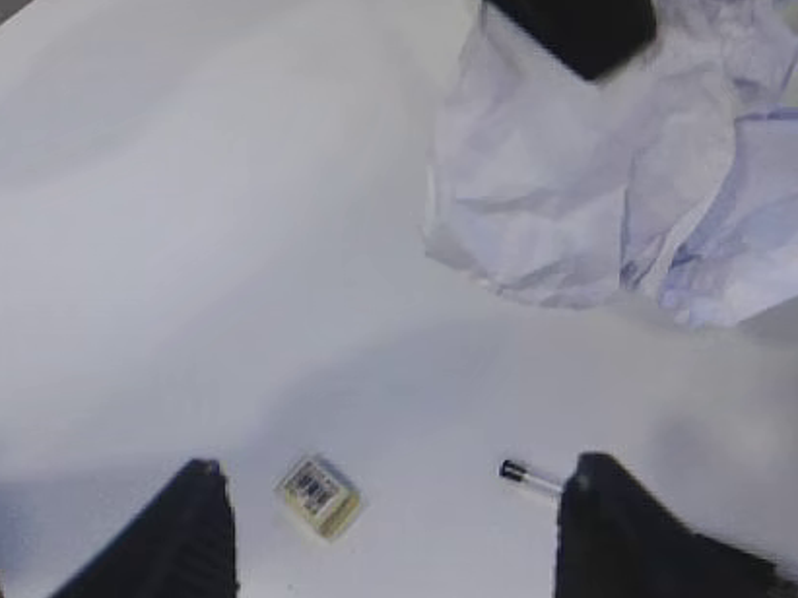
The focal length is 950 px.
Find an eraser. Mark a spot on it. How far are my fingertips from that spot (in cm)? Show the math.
Where the fingertips would meet: at (388, 484), depth ≈ 12.1 cm
Eraser: at (319, 494), depth ≈ 43.2 cm
Forward = object depth - fingertip depth = 43.2 - 12.1 = 31.1 cm
Right of the fingertips ≈ -3.5 cm
Down from the fingertips ≈ 7.0 cm
Total distance = sqrt(forward^2 + right^2 + down^2) = sqrt(31.1^2 + (-3.5)^2 + 7.0^2) = 32.1 cm
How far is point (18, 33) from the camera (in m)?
0.792
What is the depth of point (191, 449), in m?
0.486
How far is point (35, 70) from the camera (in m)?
0.750
